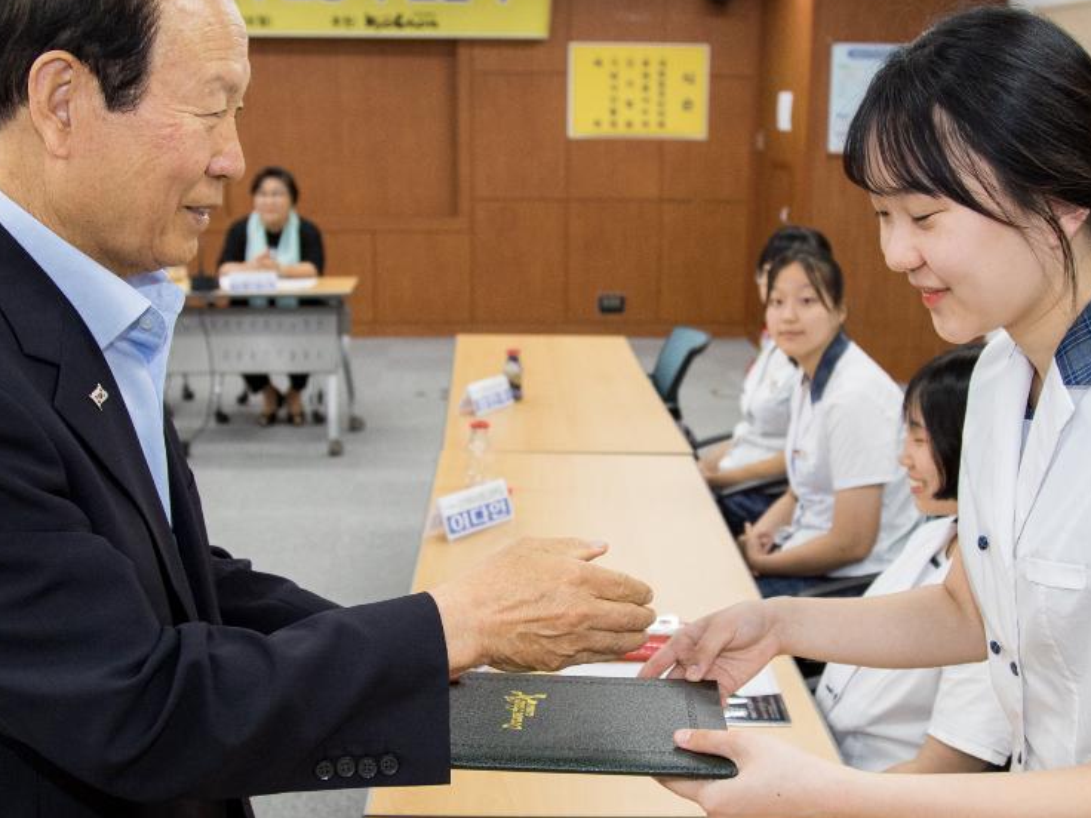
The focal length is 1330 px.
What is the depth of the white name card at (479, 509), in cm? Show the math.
Endpoints: (438, 521), (510, 496)
Physical size ≈ 17.4 cm
Size in pixels = sqrt((510 - 438)^2 + (521 - 496)^2) = 76 px
Distance = focal length * physical size / size in pixels = 1330 * 17.4 / 76 = 304.5 cm
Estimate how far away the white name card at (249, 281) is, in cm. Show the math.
Endpoints: (218, 282), (280, 285)
Physical size ≈ 30.0 cm
Size in pixels = sqrt((280 - 218)^2 + (285 - 282)^2) = 62 px
Distance = focal length * physical size / size in pixels = 1330 * 30.0 / 62 = 643.5 cm
